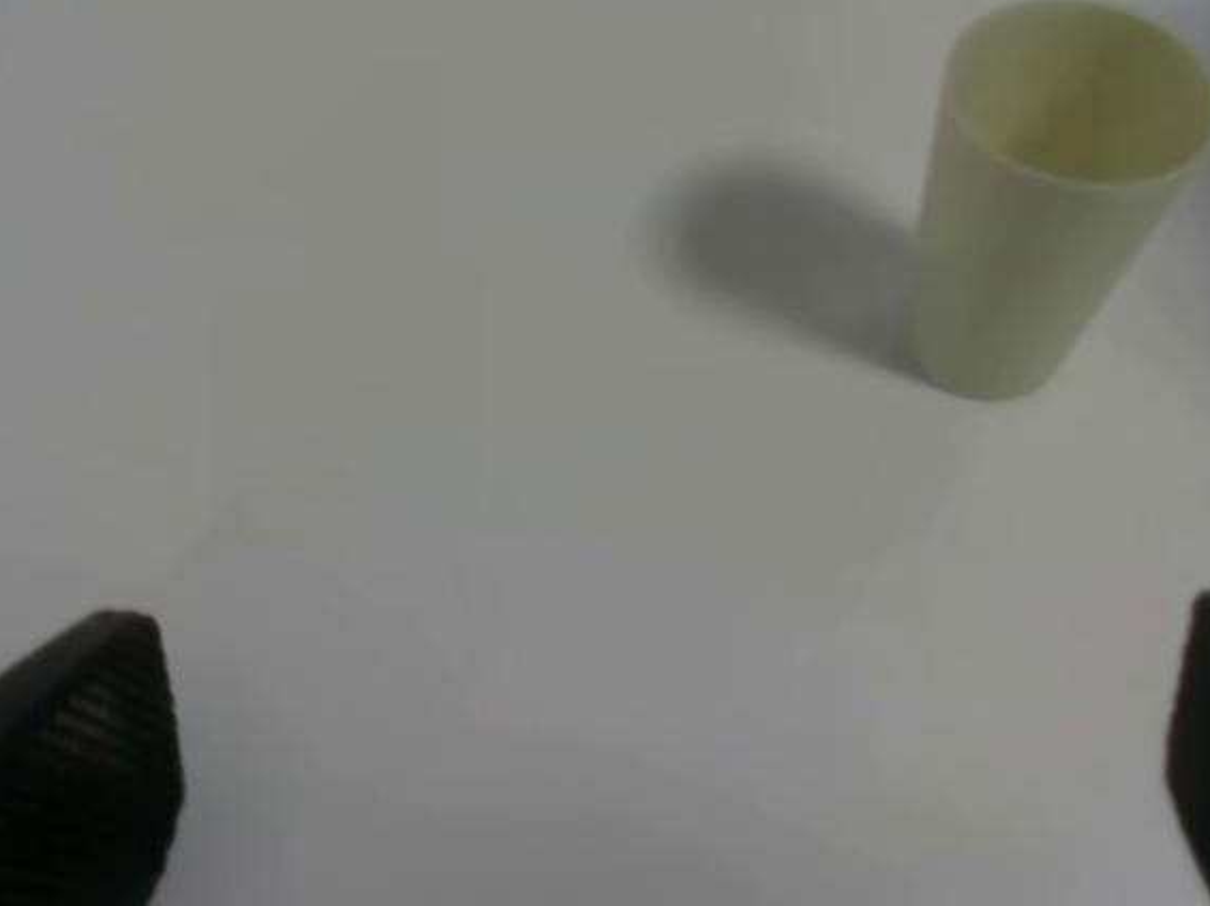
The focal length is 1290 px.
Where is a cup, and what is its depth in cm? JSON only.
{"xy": [1052, 191], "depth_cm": 30.0}
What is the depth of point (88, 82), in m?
0.462
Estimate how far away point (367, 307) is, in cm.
40.7
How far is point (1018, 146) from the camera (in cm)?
35.9
